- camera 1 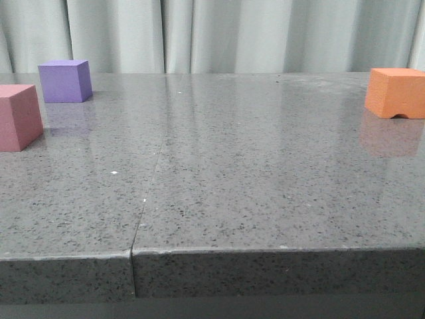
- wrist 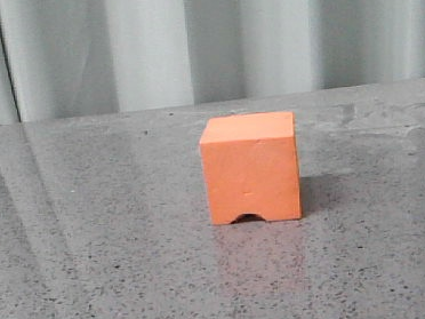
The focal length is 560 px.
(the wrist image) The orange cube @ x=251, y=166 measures 6 cm across.
